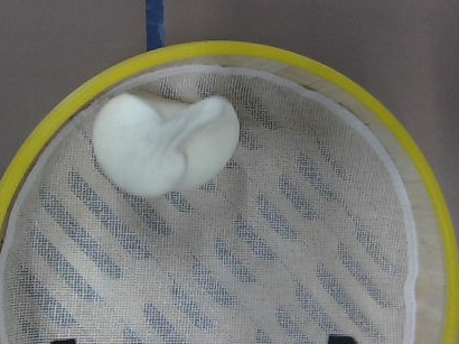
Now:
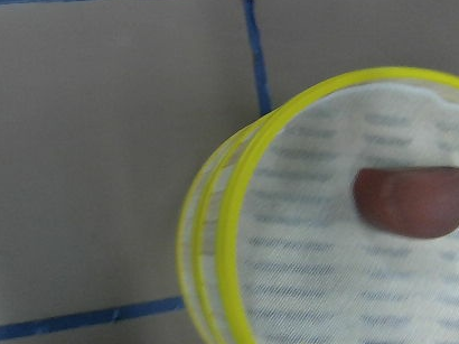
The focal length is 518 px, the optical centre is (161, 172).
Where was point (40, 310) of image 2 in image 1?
out of view
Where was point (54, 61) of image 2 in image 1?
out of view
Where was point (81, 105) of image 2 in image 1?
out of view
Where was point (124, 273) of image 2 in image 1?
out of view
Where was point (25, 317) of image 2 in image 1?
out of view
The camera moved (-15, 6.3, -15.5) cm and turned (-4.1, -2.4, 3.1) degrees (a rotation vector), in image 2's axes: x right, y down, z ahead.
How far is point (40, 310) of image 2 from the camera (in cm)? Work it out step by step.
Match in image 1: out of view, so can't triangulate
Estimated depth ≈ 41.2 cm
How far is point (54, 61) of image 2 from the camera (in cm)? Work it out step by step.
Match in image 1: out of view, so can't triangulate
Estimated depth ≈ 41.1 cm
